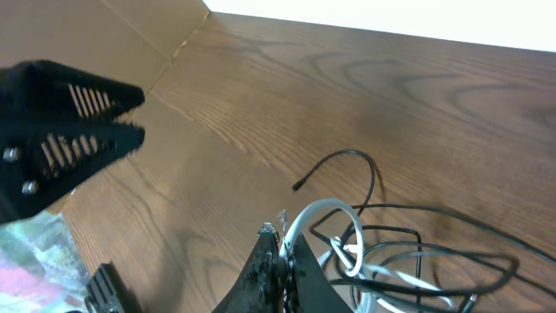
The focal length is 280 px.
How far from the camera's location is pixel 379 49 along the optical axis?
1.799 ft

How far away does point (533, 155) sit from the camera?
36.1 cm

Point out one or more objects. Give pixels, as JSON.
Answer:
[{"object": "grey-white cable", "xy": [327, 203]}]

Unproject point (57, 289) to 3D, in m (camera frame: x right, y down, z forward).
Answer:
(-0.755, 0.464, 0.968)

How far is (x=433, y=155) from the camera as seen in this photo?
0.418 metres

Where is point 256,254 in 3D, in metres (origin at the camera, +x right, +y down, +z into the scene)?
(-0.005, 0.029, 0.081)

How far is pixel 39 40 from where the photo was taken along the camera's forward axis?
683mm

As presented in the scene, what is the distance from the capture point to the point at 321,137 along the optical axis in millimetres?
526

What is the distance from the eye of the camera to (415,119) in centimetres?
45.5

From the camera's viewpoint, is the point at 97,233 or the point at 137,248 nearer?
the point at 137,248

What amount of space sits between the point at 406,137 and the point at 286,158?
21.3 cm

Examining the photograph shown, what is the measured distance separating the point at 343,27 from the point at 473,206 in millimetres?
446

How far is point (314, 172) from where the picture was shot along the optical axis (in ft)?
1.640

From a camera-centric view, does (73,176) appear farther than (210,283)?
No

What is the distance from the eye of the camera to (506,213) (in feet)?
1.144

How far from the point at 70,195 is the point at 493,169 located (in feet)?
3.463

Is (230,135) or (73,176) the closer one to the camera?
(73,176)

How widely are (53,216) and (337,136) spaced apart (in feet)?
2.986
